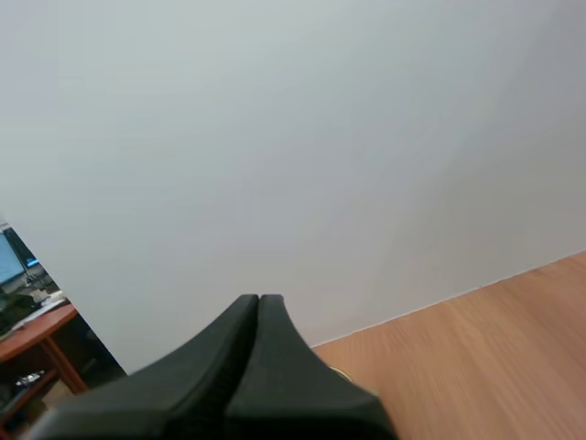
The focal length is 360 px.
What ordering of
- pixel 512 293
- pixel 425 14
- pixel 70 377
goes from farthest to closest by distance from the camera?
pixel 70 377 → pixel 512 293 → pixel 425 14

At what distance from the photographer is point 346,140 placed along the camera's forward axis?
465 mm

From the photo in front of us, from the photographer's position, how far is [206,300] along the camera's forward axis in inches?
21.83

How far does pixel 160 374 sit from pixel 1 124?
0.590m

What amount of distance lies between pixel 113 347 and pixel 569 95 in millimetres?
762

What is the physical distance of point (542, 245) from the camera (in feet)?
1.621

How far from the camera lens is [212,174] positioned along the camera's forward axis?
19.27 inches

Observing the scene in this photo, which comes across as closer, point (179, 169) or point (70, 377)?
point (179, 169)

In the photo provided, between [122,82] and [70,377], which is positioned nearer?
[122,82]

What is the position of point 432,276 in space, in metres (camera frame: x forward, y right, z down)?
(0.519, 0.194, 0.083)

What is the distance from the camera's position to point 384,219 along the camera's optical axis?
497mm

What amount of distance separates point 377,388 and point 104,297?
43.5 cm

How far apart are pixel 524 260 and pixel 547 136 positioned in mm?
173

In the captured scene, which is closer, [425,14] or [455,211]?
[425,14]

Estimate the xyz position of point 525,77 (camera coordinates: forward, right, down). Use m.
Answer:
(0.431, 0.276, -0.174)

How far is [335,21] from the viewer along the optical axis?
42.2 cm

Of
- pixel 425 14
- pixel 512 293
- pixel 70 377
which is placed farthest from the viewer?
pixel 70 377

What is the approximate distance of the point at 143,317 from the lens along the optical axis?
57.2 centimetres

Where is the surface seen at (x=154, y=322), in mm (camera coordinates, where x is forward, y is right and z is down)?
(573, -235, 166)

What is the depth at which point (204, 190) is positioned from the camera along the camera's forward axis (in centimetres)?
49.8

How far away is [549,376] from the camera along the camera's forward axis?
0.348 m

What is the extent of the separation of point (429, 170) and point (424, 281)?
0.543ft

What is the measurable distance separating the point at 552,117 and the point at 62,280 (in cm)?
74.0
